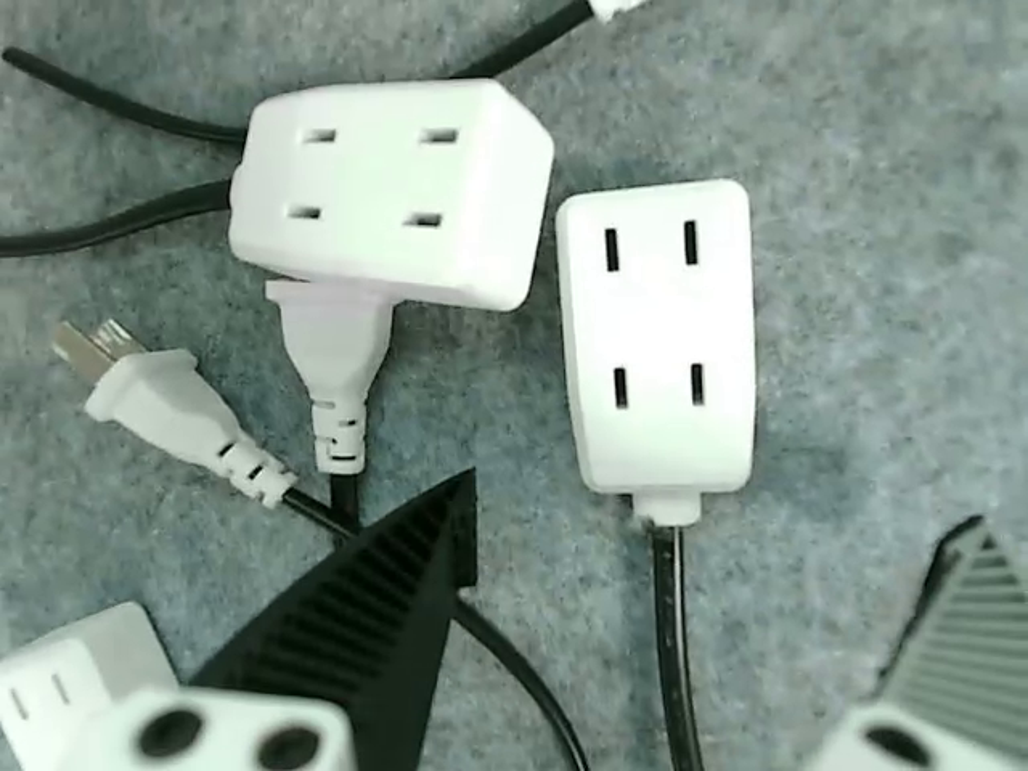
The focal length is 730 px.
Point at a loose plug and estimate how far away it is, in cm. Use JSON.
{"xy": [153, 400], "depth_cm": 14.2}
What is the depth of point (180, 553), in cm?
15.5
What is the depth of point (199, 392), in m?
0.15
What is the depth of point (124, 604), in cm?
15.9
